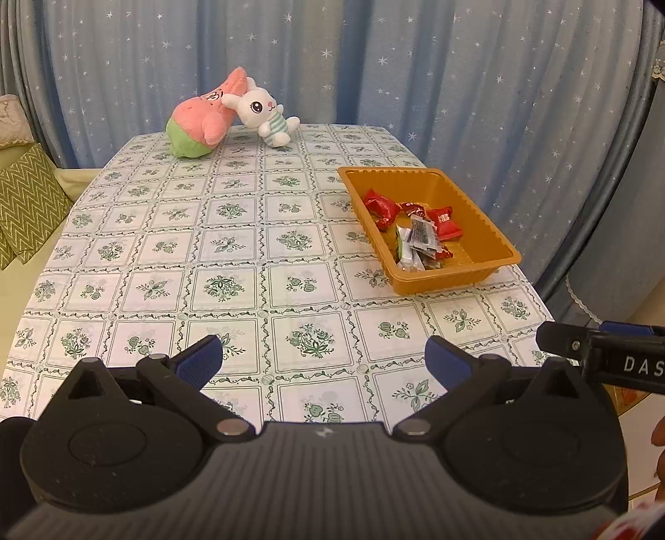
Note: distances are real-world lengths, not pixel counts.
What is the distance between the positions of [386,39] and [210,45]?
578 millimetres

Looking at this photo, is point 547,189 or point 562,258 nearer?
point 547,189

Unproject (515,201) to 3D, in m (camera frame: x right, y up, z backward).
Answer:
(0.813, 0.261, -1.126)

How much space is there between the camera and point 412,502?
39 mm

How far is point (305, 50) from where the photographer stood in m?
0.75

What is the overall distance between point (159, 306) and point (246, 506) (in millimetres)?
369

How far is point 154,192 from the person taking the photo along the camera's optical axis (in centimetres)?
52.9

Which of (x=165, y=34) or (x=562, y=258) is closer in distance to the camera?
(x=165, y=34)

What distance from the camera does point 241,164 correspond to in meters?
0.63

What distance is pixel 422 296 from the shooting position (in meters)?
0.40

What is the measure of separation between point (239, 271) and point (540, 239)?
1301 mm

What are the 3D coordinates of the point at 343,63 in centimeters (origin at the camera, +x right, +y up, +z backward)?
(5.8, 61.5, -81.7)

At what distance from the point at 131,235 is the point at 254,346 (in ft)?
0.98

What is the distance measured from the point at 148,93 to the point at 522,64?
1.26m

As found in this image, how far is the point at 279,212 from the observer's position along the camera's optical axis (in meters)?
0.51

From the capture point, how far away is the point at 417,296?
0.40m

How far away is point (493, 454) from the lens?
0.152ft

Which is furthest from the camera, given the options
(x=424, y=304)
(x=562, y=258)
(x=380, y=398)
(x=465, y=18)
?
(x=562, y=258)

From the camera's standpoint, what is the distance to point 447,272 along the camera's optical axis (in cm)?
34.9

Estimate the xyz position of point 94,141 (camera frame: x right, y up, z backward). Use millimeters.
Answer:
(-1002, 530, -1006)

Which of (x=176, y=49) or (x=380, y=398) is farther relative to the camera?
(x=176, y=49)

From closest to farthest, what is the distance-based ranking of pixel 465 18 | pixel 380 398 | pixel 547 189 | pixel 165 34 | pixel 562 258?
1. pixel 380 398
2. pixel 465 18
3. pixel 165 34
4. pixel 547 189
5. pixel 562 258

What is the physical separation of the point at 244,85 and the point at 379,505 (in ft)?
2.51
